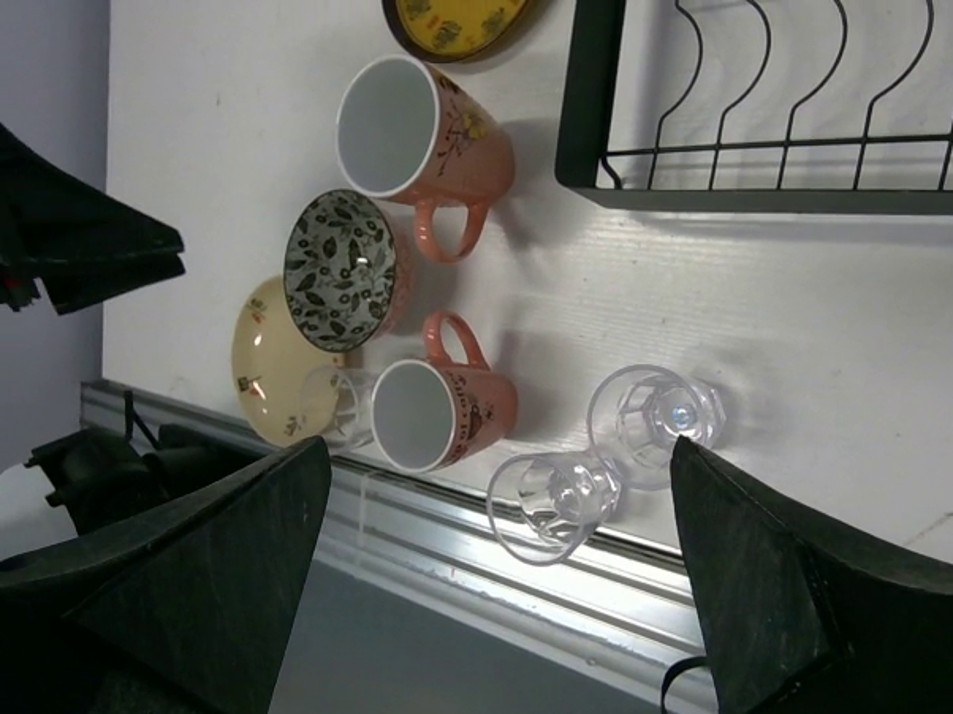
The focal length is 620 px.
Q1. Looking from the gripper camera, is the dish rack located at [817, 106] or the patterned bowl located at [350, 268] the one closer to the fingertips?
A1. The dish rack

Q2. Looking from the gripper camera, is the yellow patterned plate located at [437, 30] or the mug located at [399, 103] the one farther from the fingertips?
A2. The yellow patterned plate

